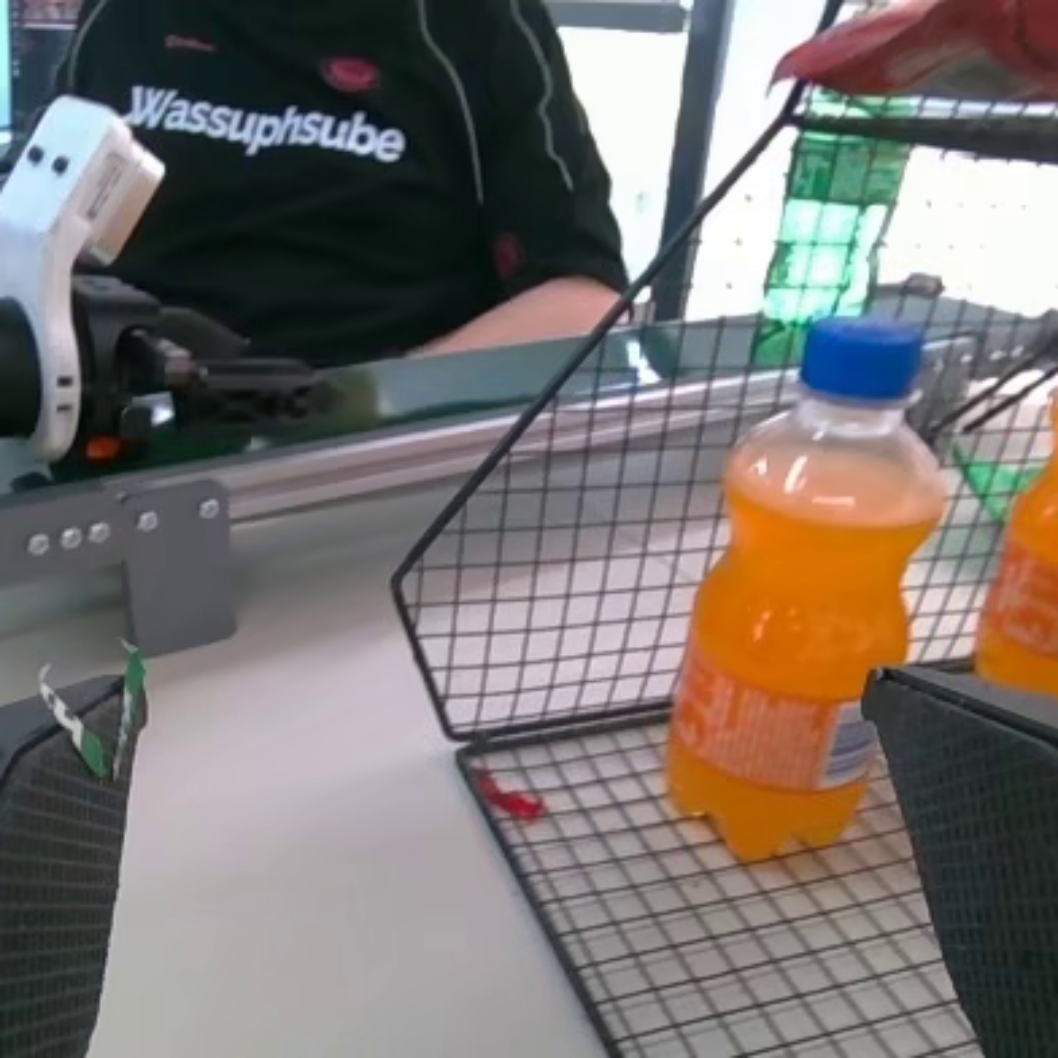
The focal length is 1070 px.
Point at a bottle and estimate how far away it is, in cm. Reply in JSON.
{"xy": [835, 492], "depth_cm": 28.6}
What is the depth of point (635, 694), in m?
0.429
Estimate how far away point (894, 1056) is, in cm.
28.8
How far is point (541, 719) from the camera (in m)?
0.408
